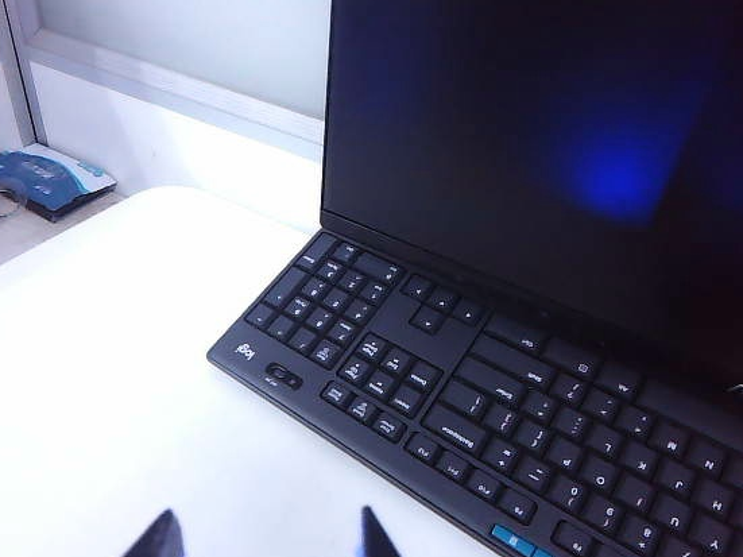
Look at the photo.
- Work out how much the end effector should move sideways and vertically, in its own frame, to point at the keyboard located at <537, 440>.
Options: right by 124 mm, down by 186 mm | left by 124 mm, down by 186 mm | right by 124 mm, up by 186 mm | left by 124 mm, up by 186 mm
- right by 124 mm, down by 186 mm
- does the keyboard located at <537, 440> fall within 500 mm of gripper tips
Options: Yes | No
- Yes
